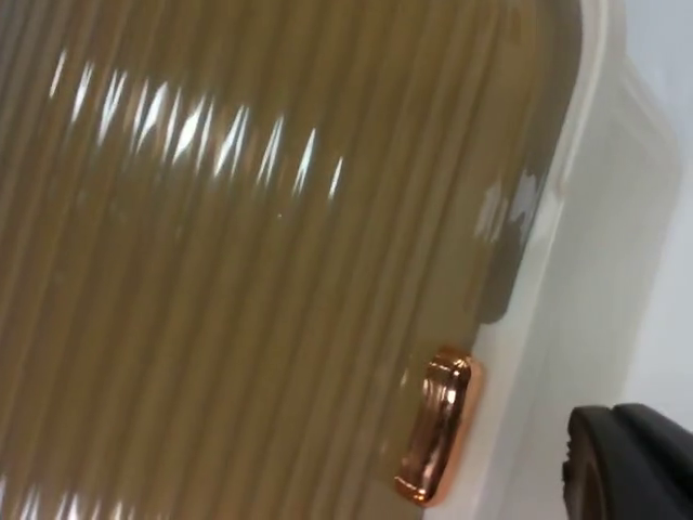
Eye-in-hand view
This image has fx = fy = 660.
Q1. Report the depth value at point (651, 43). Round it. Spell it out.
A1. twelve inches

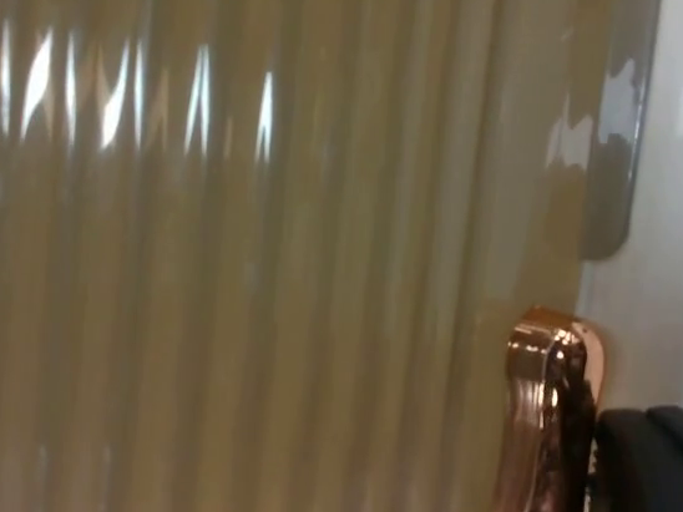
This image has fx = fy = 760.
Q2. Report the depth value at point (621, 446). Round it. Spell it out.
A2. four inches

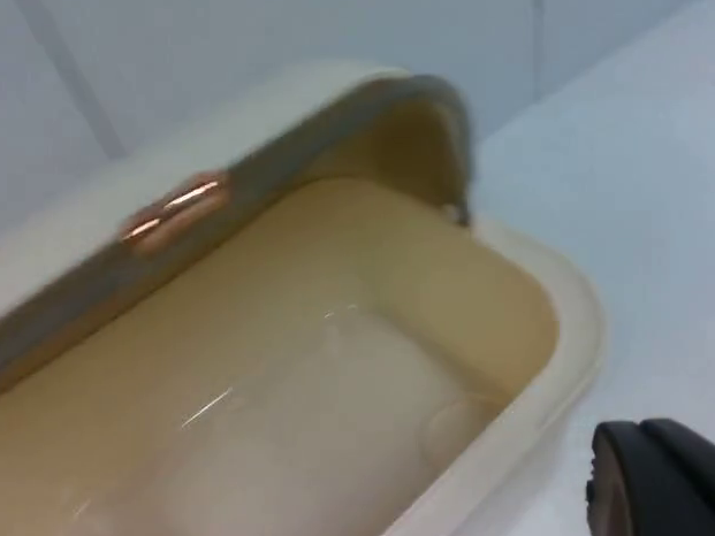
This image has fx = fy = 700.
Q3. Report the depth value at point (568, 355). Round it. Spell it out.
A3. thirteen inches

